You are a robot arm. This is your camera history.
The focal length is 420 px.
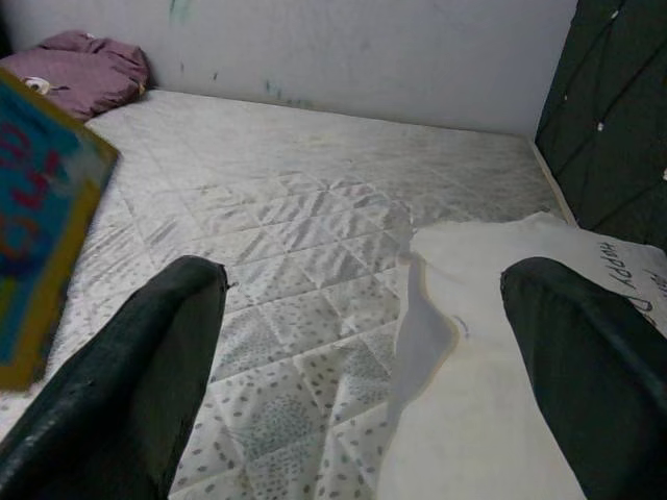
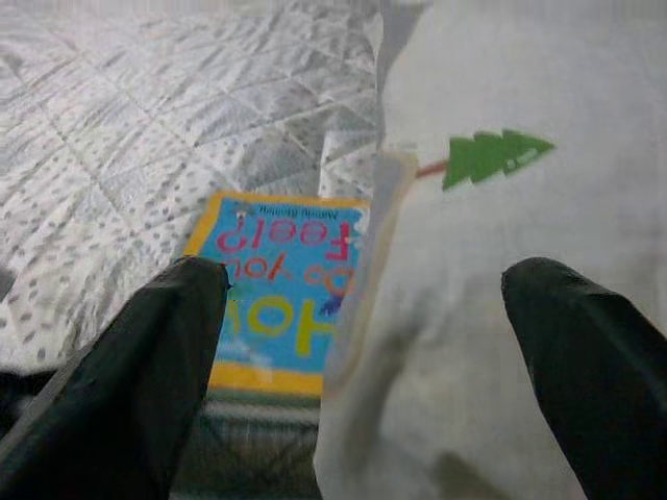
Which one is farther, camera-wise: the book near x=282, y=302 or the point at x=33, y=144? The point at x=33, y=144
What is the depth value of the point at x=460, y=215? 17.7 centimeters
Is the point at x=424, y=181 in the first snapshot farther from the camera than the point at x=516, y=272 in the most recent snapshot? Yes
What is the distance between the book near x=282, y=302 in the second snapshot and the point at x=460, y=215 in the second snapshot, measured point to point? 16.3 centimeters
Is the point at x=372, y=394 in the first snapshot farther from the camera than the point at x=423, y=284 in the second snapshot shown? Yes
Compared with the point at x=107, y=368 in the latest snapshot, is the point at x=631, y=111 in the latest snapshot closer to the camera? No
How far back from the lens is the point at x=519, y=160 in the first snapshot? 107.2 centimeters
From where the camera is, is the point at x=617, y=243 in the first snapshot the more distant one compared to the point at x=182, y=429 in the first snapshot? Yes
